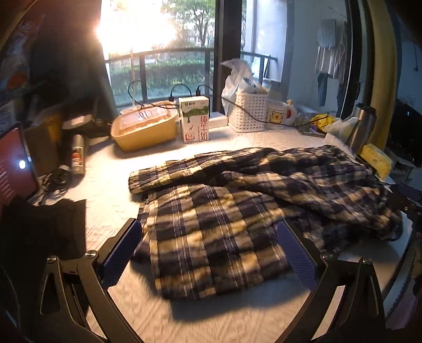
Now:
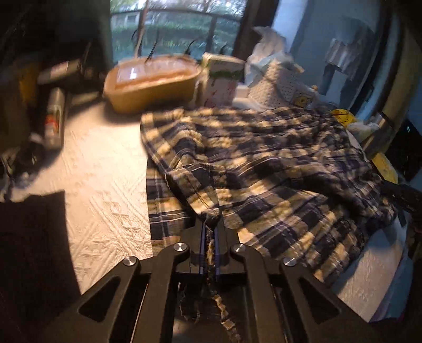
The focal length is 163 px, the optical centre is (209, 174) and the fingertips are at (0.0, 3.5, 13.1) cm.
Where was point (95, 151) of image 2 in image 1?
[108, 176]
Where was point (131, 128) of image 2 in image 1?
[134, 159]
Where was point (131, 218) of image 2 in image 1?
[126, 212]
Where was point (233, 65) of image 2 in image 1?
[201, 102]
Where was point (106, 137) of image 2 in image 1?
[116, 167]
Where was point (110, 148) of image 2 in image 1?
[118, 173]
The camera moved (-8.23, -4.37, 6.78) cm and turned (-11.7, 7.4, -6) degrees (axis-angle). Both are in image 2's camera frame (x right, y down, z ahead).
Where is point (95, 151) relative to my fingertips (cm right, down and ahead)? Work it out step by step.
In image 1: (108, 176)
Lens distortion: too large to triangulate
Estimated depth ≈ 18.2 cm
Right of the camera ≈ -15.7 cm
Down from the camera ≈ -3.2 cm
Offset = (right, down, depth) - fingertips = (-15.7, -3.2, 18.2) - (0.0, 3.5, 13.1) = (-15.7, -6.7, 5.1) cm
Between the fingers? no
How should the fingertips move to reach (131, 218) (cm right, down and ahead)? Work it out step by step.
In image 1: (126, 212)
Lens distortion: noticeable, but triangulation still works here
Corrected for the turn = (126, 212) rotated by (11.7, -7.4, 6) degrees = (98, 169)
Disparity in y = 169 - 218 = -49 px
Pixels from centre = 169 - 174 = -5 px
Depth = (focal length × move down - pixels from centre × move ahead) / disparity = (163 × (-4.37) - (-5) × 6.78) / (-49) = (-712.31 - (-33.9)) / (-49) = -678.41 / (-49) = 13.8 cm
Right of the camera ≈ -7.4 cm
Down from the camera ≈ 4.1 cm
Offset = (right, down, depth) - fingertips = (-7.4, 4.1, 13.8) - (0.0, 3.5, 13.1) = (-7.4, 0.6, 0.7) cm
Between the fingers? no
